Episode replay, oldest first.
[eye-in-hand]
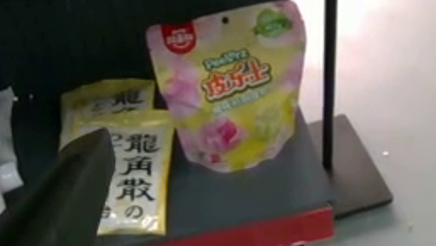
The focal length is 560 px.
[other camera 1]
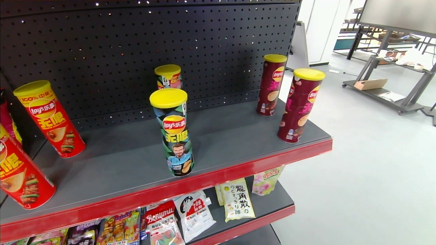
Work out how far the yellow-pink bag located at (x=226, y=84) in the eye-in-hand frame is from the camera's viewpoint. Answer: In camera coordinates, the yellow-pink bag located at (x=226, y=84) in the eye-in-hand frame has a depth of 63cm.
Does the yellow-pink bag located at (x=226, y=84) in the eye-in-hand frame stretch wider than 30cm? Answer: no
